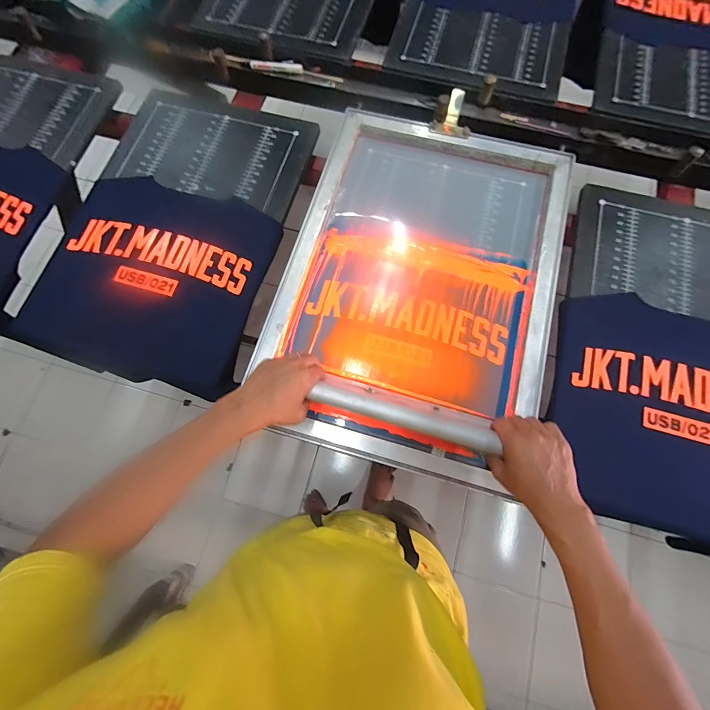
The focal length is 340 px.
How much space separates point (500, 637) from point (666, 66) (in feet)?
5.571

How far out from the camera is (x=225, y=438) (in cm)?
39.6

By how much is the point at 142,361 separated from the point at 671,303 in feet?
3.111

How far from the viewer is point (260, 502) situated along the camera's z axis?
1250 mm

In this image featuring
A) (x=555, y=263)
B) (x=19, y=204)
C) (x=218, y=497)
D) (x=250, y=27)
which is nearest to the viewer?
(x=555, y=263)

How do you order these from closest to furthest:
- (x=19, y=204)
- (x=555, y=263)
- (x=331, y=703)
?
(x=331, y=703)
(x=555, y=263)
(x=19, y=204)

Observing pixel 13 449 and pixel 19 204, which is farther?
pixel 13 449

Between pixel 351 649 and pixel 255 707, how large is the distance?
79 mm

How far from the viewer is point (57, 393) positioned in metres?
1.331

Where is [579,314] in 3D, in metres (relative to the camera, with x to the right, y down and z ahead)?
(0.392, -0.070, 0.594)

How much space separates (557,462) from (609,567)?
0.346ft

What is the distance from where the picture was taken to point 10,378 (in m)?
1.368

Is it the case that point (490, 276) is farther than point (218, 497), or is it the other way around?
point (218, 497)

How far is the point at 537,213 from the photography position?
65.0cm

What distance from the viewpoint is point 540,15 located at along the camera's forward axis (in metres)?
0.824

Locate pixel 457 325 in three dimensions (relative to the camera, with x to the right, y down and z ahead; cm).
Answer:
(18.0, -5.3, 59.8)

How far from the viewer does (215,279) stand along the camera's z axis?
62.7 centimetres

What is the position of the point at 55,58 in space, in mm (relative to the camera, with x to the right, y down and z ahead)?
(-704, -698, 800)

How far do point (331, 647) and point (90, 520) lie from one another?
256 mm

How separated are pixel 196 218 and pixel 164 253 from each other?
9.0 centimetres

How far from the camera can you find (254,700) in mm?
204

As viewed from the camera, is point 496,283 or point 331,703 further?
point 496,283

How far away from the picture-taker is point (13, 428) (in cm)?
130.0
